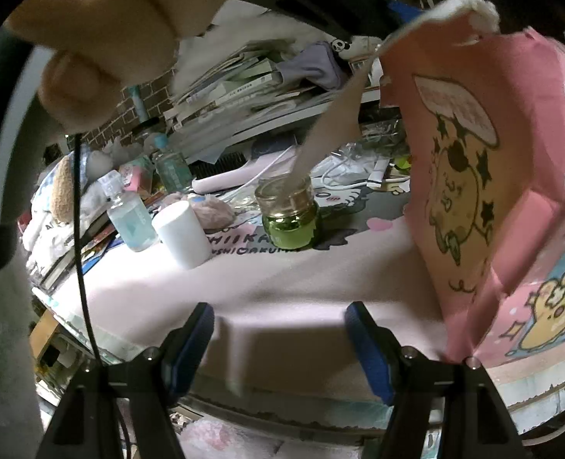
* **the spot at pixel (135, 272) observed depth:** 22.4cm
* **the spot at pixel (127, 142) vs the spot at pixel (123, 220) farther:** The spot at pixel (127, 142)
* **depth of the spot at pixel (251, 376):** 10.8cm
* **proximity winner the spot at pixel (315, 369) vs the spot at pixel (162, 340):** The spot at pixel (315, 369)
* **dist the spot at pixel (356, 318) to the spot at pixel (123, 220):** 26.5cm
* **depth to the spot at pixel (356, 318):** 9.9cm
